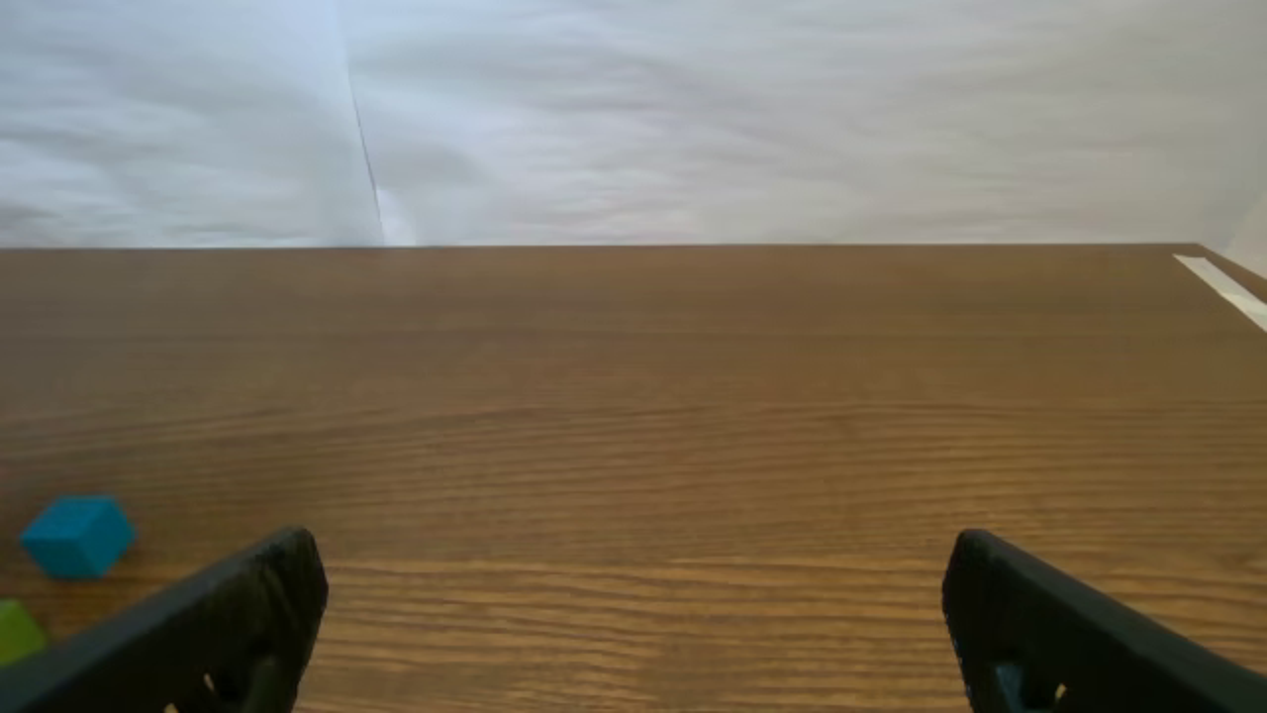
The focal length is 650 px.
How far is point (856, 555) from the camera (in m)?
0.31
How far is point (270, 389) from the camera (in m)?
0.43
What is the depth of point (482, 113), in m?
0.57
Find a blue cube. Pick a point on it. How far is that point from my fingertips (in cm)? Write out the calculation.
Where the fingertips would meet: at (632, 562), depth ≈ 9.9 cm
Blue cube: at (76, 537), depth ≈ 29.4 cm
Ahead = object depth − fingertip depth = 29.4 − 9.9 = 19.5 cm
Right of the fingertips ≈ -25.4 cm
Down from the fingertips ≈ 4.9 cm
Distance = √(ahead² + right² + down²) = √(19.5² + (-25.4)² + 4.9²) = 32.4 cm
